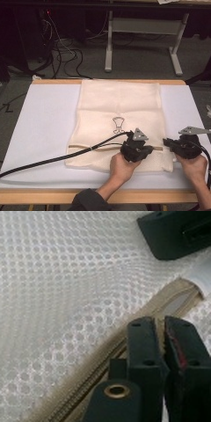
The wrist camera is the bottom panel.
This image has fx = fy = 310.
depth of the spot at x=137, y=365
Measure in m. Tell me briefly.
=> Its depth is about 0.077 meters.
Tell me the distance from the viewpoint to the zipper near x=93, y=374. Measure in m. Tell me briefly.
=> Around 0.114 meters.
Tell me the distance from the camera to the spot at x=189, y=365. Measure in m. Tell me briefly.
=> I'd estimate 0.076 meters.
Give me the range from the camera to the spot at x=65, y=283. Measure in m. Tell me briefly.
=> Somewhere near 0.165 meters.
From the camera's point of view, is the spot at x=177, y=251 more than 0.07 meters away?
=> Yes.
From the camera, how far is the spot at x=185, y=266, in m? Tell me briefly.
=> 0.168 meters or so.
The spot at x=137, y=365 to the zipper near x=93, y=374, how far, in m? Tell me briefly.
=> I'd say 0.040 meters.
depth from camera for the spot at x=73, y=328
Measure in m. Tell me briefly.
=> That's 0.119 meters.
